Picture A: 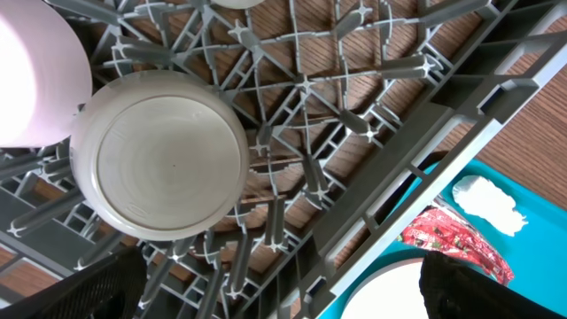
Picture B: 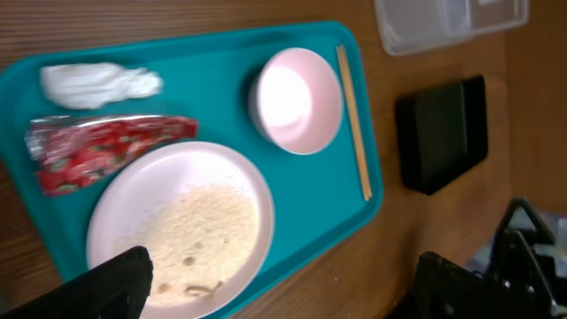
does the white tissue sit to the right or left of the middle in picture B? Left.
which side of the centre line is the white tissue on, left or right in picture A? Right.
